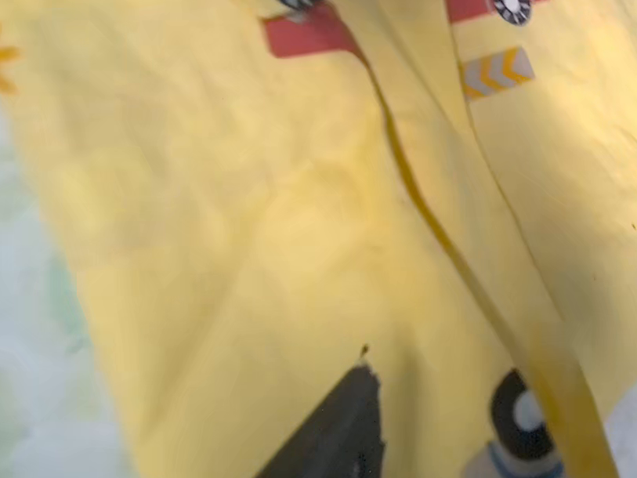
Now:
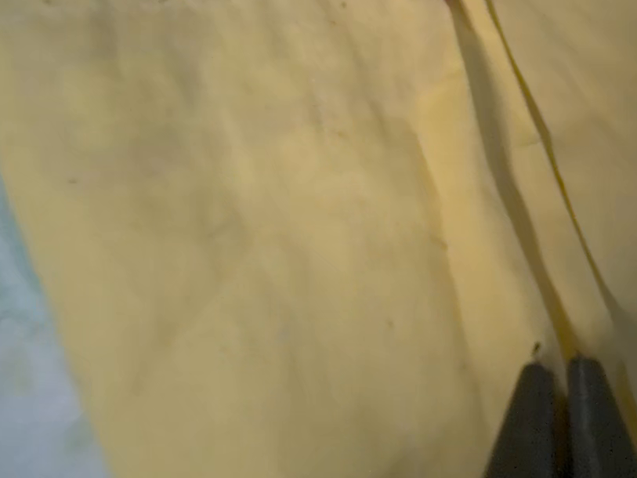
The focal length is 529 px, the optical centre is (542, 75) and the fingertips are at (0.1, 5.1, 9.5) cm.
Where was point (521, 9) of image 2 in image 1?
[509, 129]
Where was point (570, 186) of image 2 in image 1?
[541, 263]
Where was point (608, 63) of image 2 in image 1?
[564, 176]
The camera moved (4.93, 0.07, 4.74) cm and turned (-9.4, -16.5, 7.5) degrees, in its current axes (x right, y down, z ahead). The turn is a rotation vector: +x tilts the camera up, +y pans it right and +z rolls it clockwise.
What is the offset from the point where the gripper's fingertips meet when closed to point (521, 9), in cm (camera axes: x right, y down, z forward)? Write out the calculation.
Same point in image 1: (509, 129)
Lens distortion: small
With the camera's turn undone = (509, 129) rotated by (9.4, 16.5, -7.5) degrees = (665, 36)
Shift in x = 665 - 521 = 144 px
Pixels from centre = 665 - 542 = 123 px
Depth = (focal length · move right - pixels from centre · move ahead) / shift = (529 · 4.93 - 123 · 4.74) / 144 = (2607.97 - 583.02) / 144 = 2024.95 / 144 = 14.1 cm
Right of the camera ≈ -0.6 cm
Down from the camera ≈ -1.6 cm
From the fingertips = (right, down, depth) - fingertips = (-0.6, -1.6, 14.1) - (0.1, 5.1, 9.5) = (-0.7, -6.7, 4.6) cm
Between the fingers? no
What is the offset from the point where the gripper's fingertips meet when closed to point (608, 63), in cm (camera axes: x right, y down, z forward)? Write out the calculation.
Same point in image 1: (564, 176)
Lens distortion: small
With the camera's turn undone = (564, 176) rotated by (9.4, 16.5, -7.5) degrees = (729, 77)
Shift in x = 729 - 608 = 121 px
Pixels from centre = 729 - 542 = 187 px
Depth = (focal length · move right - pixels from centre · move ahead) / shift = (529 · 4.93 - 187 · 4.74) / 121 = (2607.97 - 886.38) / 121 = 1721.59 / 121 = 14.2 cm
Right of the camera = (x - centre x) · depth / focal length = (608 - 542) · 14.2 / 529 = 1.8 cm
Down from the camera = (y - centre y) · depth / focal length = (63 - 75) · 14.2 / 529 = -0.3 cm
From the fingertips = (right, down, depth) - fingertips = (1.8, -0.3, 14.2) - (0.1, 5.1, 9.5) = (1.7, -5.4, 4.7) cm
Between the fingers? no
